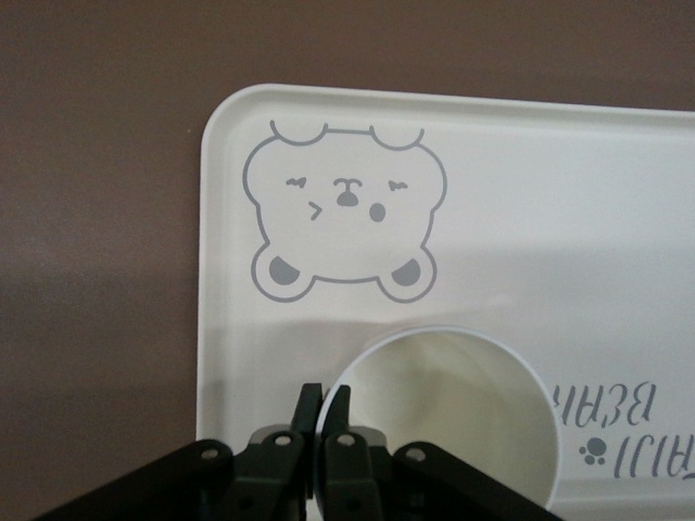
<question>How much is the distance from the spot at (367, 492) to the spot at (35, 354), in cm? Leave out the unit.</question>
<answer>19.0</answer>
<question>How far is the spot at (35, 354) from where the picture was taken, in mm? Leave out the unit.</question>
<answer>199</answer>
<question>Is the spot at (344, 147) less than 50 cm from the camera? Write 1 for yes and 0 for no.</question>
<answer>1</answer>
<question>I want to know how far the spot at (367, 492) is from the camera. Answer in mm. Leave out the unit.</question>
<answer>90</answer>
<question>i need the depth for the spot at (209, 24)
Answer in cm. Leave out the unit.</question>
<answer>21.0</answer>
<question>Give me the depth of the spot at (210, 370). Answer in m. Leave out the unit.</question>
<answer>0.202</answer>
